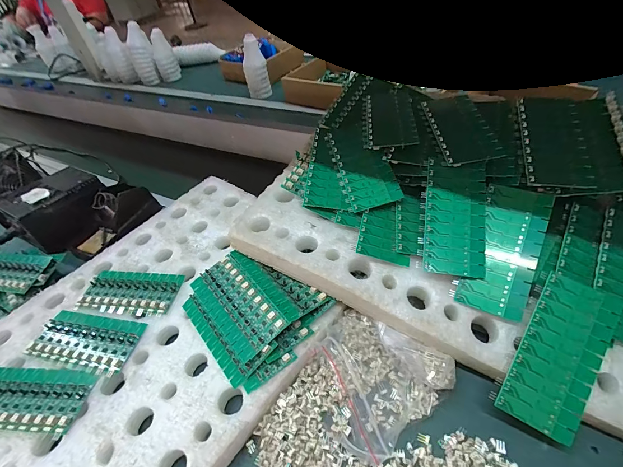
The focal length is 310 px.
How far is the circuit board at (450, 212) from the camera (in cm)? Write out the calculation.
Endpoints: (463, 165), (457, 276)
Physical span ≈ 12.5 cm
Span in pixels = sqrt((463 - 457)^2 + (276 - 165)^2) = 111 px
Depth = focal length * physical span / span in pixels = 310 * 12.5 / 111 = 34.9 cm
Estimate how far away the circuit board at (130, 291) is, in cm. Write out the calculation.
Endpoints: (83, 292), (175, 297)
Physical span ≈ 12.7 cm
Span in pixels = sqrt((175 - 83)^2 + (297 - 292)^2) = 92 px
Depth = focal length * physical span / span in pixels = 310 * 12.7 / 92 = 42.8 cm
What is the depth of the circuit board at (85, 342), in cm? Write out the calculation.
Endpoints: (24, 353), (147, 324)
Physical span ≈ 15.5 cm
Span in pixels = sqrt((147 - 24)^2 + (353 - 324)^2) = 126 px
Depth = focal length * physical span / span in pixels = 310 * 15.5 / 126 = 38.1 cm
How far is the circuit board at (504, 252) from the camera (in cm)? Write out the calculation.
Endpoints: (526, 189), (486, 313)
Physical span ≈ 13.7 cm
Span in pixels = sqrt((526 - 486)^2 + (313 - 189)^2) = 130 px
Depth = focal length * physical span / span in pixels = 310 * 13.7 / 130 = 32.7 cm
